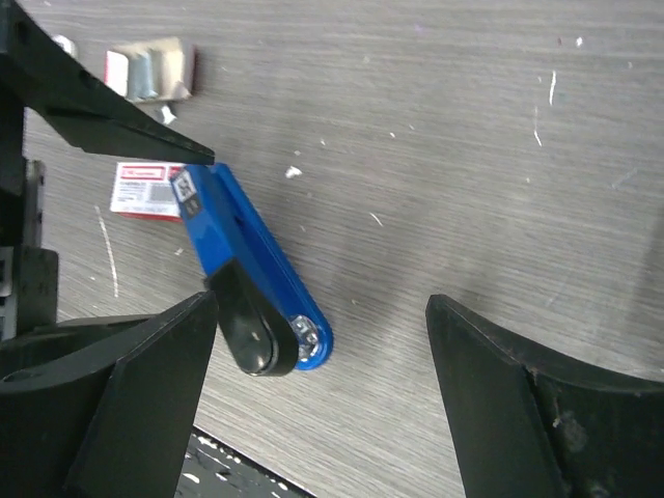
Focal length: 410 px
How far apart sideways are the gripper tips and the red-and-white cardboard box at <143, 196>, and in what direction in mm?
left 129
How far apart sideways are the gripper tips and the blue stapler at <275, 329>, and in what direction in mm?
left 23
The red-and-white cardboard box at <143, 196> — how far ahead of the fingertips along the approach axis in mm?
136
